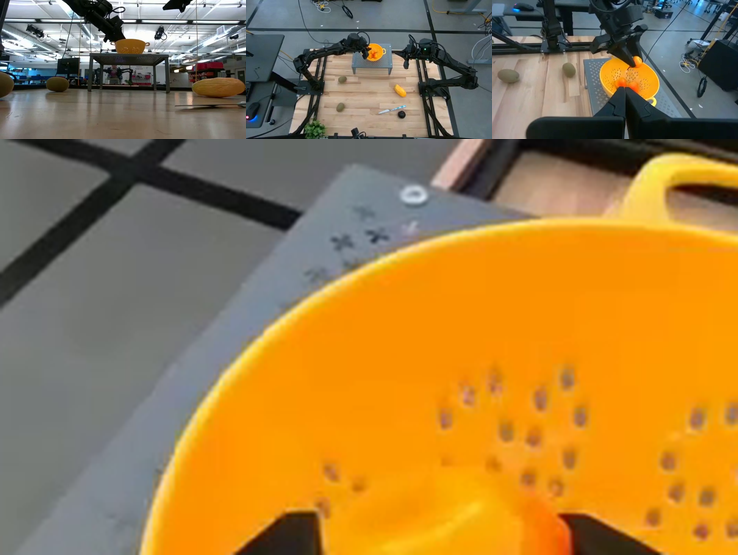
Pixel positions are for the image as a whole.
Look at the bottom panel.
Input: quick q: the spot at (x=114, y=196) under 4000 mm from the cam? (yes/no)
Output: yes
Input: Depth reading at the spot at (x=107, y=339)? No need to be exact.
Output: roughly 1621 mm
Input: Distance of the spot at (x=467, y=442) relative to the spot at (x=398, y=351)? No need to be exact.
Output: roughly 28 mm
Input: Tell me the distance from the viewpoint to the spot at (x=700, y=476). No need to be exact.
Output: roughly 187 mm
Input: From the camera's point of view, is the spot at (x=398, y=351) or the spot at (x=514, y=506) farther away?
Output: the spot at (x=398, y=351)
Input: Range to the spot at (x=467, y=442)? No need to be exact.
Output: roughly 188 mm
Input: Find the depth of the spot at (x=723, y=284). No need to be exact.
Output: roughly 174 mm
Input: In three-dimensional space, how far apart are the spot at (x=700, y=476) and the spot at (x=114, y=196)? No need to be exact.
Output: roughly 1850 mm
